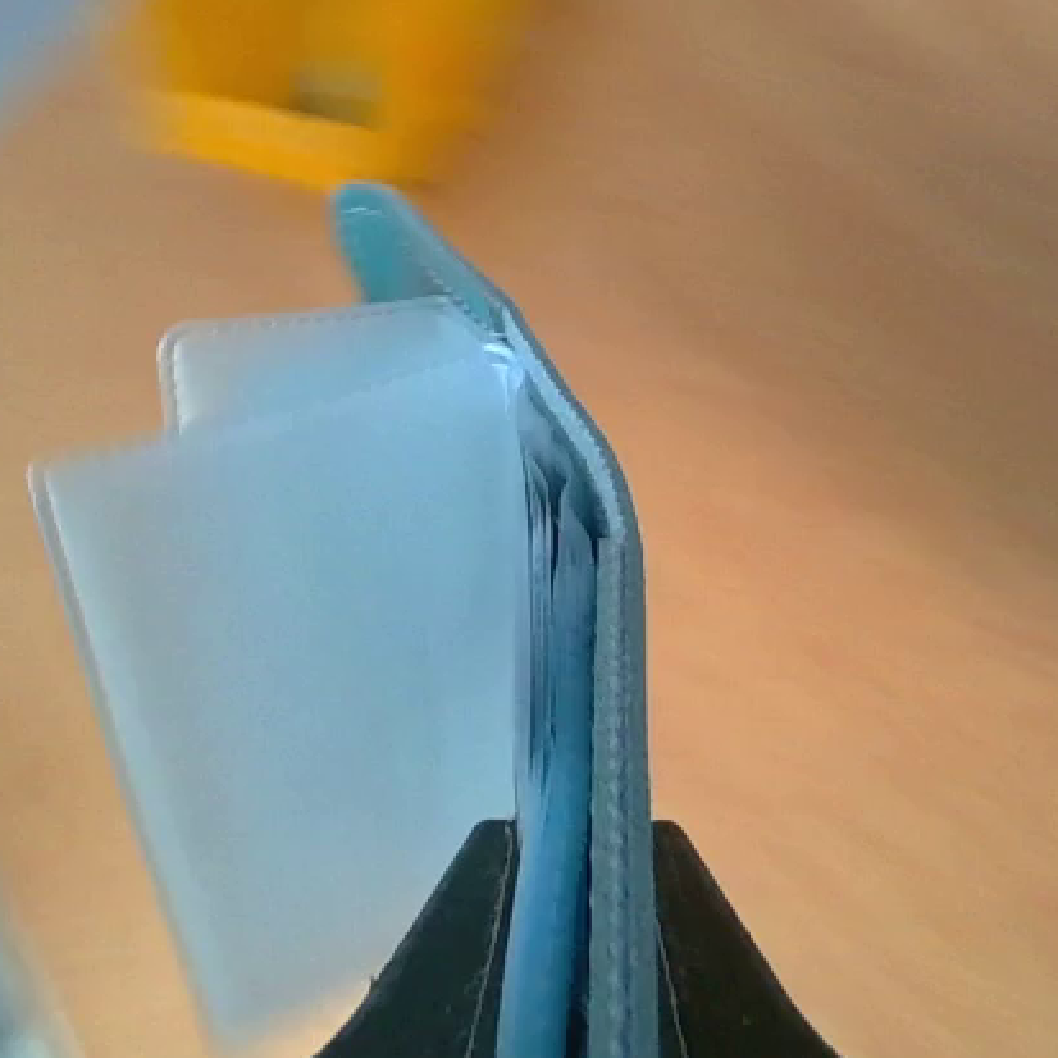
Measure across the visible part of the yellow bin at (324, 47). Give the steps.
Real size ≈ 15.6 cm
Edge pixels: (137, 47), (511, 47)
Size in the image = 511 - 137 = 374 px
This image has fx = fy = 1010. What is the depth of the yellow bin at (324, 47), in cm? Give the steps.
Depth = focal length * real size / size in the image = 1010 * 15.6 / 374 = 42.1 cm
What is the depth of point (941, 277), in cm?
34.4
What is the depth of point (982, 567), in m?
0.317
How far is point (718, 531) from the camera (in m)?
0.342
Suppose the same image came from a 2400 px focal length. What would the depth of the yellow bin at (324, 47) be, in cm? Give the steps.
Depth = focal length * real size / size in the image = 2400 * 15.6 / 374 = 100.1 cm
